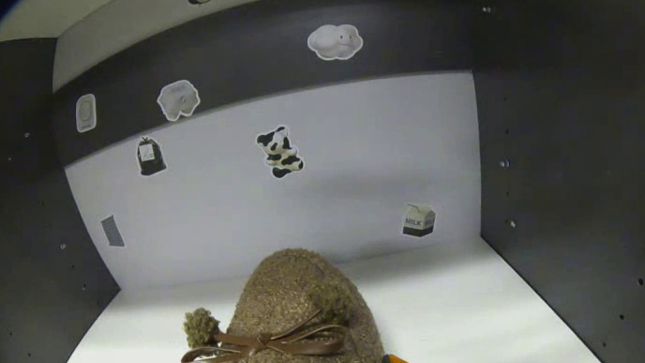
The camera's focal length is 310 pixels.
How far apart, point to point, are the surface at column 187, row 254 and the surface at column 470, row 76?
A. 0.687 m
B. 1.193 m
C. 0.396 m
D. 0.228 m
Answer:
C
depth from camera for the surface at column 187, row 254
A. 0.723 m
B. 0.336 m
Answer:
B
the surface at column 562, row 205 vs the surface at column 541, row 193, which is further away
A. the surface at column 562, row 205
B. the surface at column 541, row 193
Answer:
B
